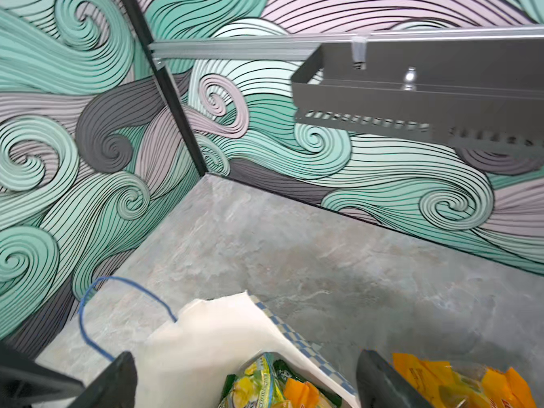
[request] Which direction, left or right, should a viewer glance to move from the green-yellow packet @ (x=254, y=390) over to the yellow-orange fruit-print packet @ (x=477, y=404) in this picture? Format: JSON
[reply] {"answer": "right"}
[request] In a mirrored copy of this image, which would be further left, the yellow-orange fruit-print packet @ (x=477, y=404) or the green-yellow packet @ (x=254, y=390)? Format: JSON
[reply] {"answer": "the yellow-orange fruit-print packet"}
